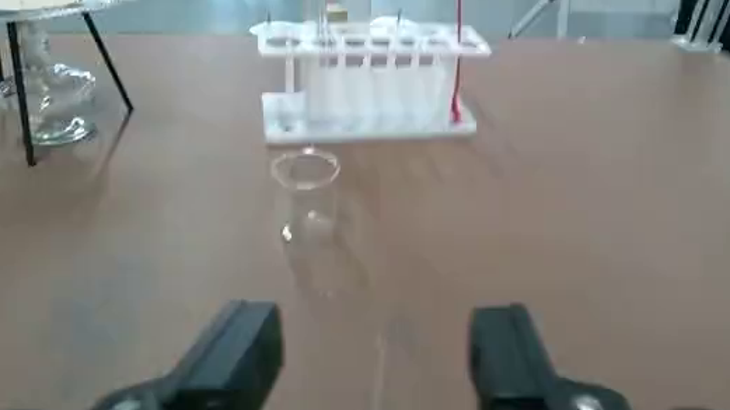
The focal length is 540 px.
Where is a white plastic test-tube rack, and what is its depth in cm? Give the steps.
Pixel: (376, 80)
Endpoints: (370, 23), (373, 139)
Apparent span = √((373 - 370)² + (139 - 23)²) = 116 px
True span ≈ 11.8 cm
Depth = focal length × true span / apparent span = 540 × 11.8 / 116 = 54.9 cm
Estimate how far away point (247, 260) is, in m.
0.391
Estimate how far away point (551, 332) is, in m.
0.363
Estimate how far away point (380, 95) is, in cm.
54.6
